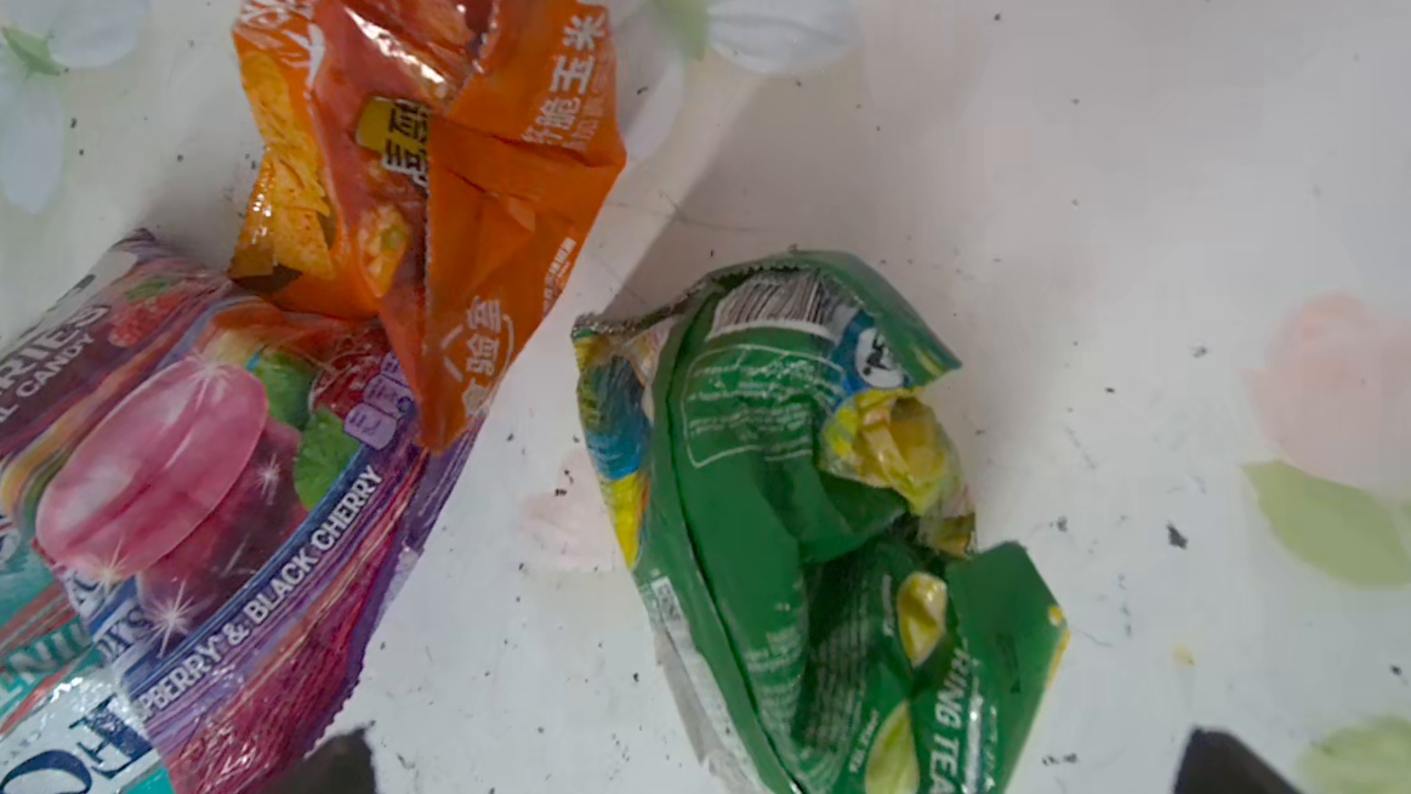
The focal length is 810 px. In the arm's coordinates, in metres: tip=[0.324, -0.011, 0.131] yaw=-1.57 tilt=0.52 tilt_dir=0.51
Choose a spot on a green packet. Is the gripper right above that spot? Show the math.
Green packet: at (858, 648)
Going straight down, the gripper lands at: (852, 602)
Error right in the image ≈ 0.002 m
Error up in the image ≈ -0.007 m
Image right, in the arm's axes = (cos(yaw), sin(yaw)) = (cos(-1.57), sin(-1.57)) = (0.001, -1.000)
Image up, in the arm's axes = (-sin(yaw), cos(yaw)) = (1.000, 0.001)
Move = error right × image right + error up × image up = 0.002 × (0.001, -1.000) + (-0.007) × (1.000, 0.001) = (-0.007, -0.002) m
Goal = tip + move = (0.324, -0.011) + (-0.007, -0.002) = (0.317, -0.013) m
Length of the move = √((-0.007)² + (-0.002)²) = 0.007 m
Lined up (within 0.02 m)? 0.007 < 0.02, so yes
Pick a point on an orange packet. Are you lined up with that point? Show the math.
Orange packet: at (422, 51)
Going straight down, the gripper lands at: (852, 602)
Error right in the image ≈ -0.084 m
Error up in the image ≈ 0.098 m
Image right, in the arm's axes = (cos(yaw), sin(yaw)) = (cos(-1.57), sin(-1.57)) = (0.001, -1.000)
Image up, in the arm's axes = (-sin(yaw), cos(yaw)) = (1.000, 0.001)
Move = error right × image right + error up × image up = -0.084 × (0.001, -1.000) + 0.098 × (1.000, 0.001) = (0.098, 0.084) m
Goal = tip + move = (0.324, -0.011) + (0.098, 0.084) = (0.422, 0.073) m
Length of the move = √(0.098² + 0.084²) = 0.129 m
Lined up (within 0.02 m)? 0.129 ≥ 0.02, so no
